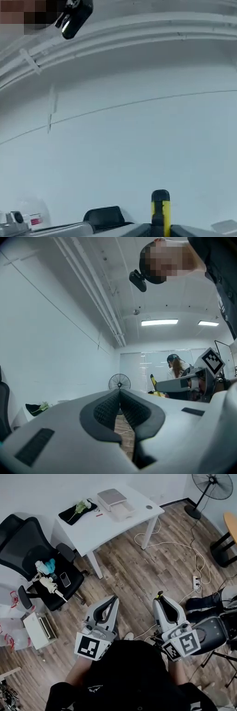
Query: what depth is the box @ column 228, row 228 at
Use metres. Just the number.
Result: 0.54
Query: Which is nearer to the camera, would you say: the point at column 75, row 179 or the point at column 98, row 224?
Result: point at column 98, row 224
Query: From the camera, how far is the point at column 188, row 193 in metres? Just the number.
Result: 0.93
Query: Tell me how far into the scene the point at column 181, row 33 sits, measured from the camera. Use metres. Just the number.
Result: 1.34
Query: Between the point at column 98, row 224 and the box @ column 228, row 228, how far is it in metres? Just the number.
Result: 1.02
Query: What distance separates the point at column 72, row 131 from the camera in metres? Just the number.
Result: 1.54
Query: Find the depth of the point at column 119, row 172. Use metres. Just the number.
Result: 1.20
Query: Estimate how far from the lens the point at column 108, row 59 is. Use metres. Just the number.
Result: 1.89
